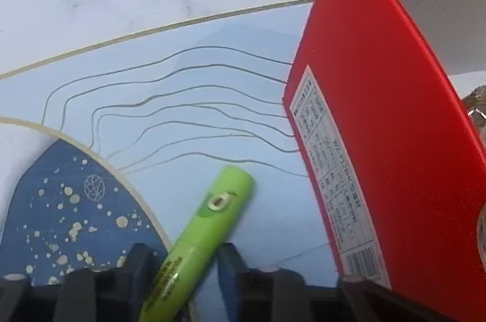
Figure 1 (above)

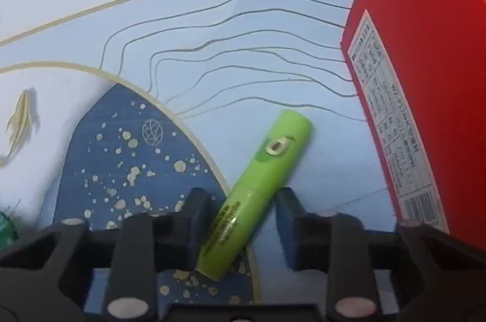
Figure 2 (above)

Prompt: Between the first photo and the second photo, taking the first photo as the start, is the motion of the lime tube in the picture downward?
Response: no

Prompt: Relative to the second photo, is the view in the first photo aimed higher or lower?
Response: higher

